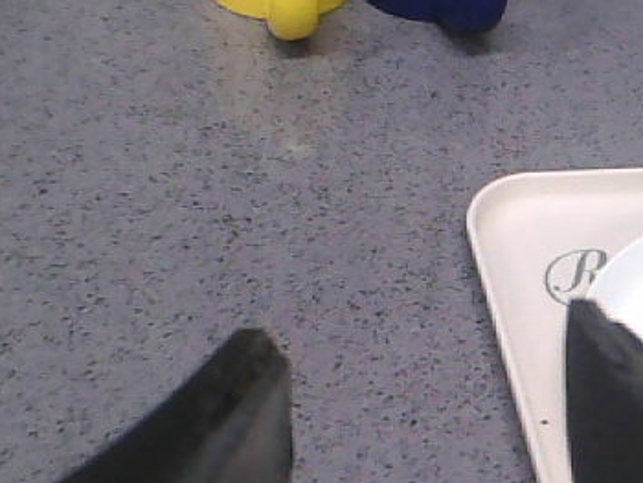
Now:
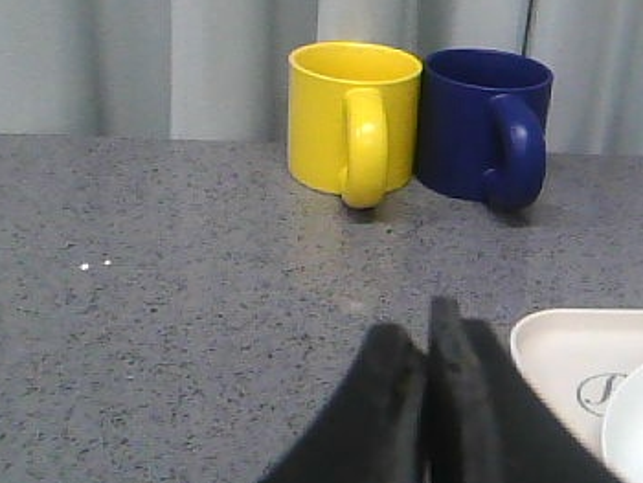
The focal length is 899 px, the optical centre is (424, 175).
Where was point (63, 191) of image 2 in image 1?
out of view
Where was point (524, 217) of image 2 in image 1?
[484, 42]
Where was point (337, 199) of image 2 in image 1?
[262, 25]
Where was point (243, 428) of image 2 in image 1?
[154, 350]
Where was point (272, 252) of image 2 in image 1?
[187, 102]
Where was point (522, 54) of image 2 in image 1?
out of view
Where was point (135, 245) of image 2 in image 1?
[18, 99]
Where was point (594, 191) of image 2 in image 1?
[565, 0]
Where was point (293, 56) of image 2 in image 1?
out of view
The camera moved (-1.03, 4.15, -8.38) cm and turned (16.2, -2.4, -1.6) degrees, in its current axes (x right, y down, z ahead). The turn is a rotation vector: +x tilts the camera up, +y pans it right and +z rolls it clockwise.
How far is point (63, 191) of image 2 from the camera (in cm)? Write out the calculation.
Match in image 1: out of view, so can't triangulate
Depth ~ 57.3 cm
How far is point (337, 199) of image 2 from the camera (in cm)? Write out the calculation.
Match in image 1: (262, 25)
Lens distortion: small
Corrected for the turn = (262, 25) rotated by (-16.2, 2.4, 1.6) degrees = (303, 277)
Shift in y = 277 - 199 = 78 px
Pixels from centre = 277 - 175 = 102 px
Depth = (focal length * move down - pixels from centre * move ahead) / shift = (899 * 4.15 - 102 * (-8.38)) / 78 = (3730.85 - (-854.76)) / 78 = 4585.61 / 78 = 58.8 cm
